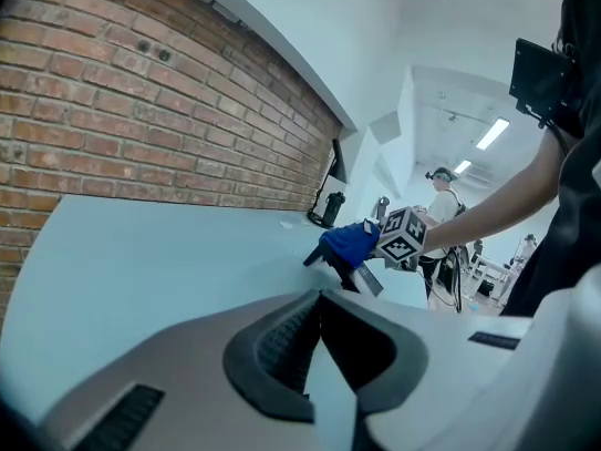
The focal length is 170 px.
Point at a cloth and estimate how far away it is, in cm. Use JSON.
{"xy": [352, 242], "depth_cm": 39.1}
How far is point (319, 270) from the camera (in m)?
0.468
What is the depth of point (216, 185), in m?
0.592
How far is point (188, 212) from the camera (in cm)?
47.3
